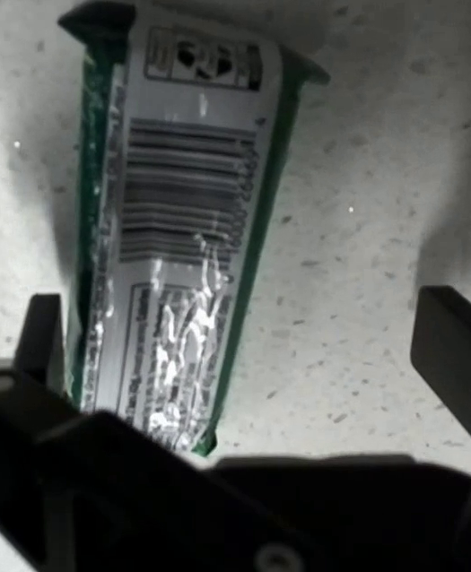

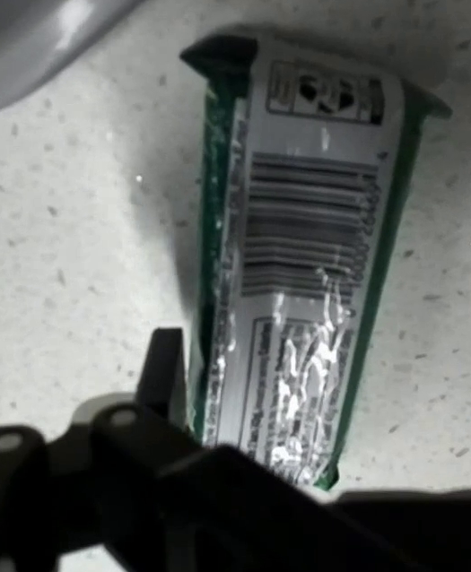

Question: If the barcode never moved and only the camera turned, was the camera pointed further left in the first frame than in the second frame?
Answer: no

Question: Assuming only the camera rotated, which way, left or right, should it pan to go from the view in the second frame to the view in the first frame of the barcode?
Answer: right

